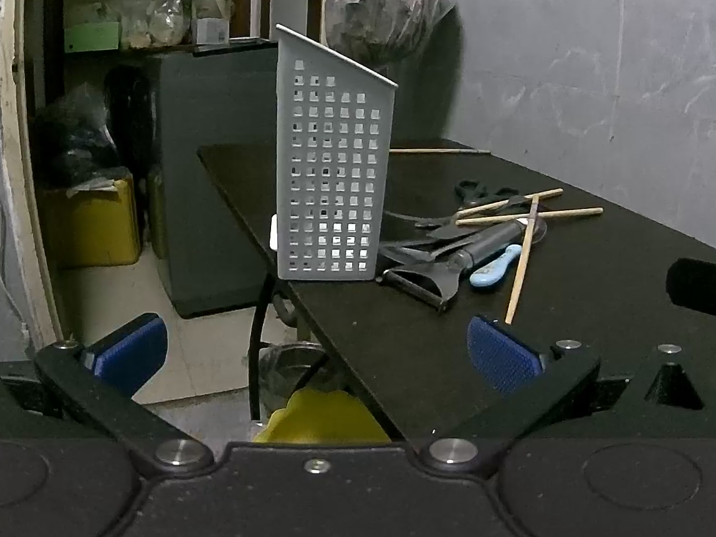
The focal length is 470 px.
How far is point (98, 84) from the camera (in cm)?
186.9
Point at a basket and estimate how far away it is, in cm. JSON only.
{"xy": [334, 174], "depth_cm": 31.4}
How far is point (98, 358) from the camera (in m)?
0.100
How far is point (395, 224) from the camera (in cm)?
45.7
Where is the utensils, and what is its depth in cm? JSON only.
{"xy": [475, 246], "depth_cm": 36.7}
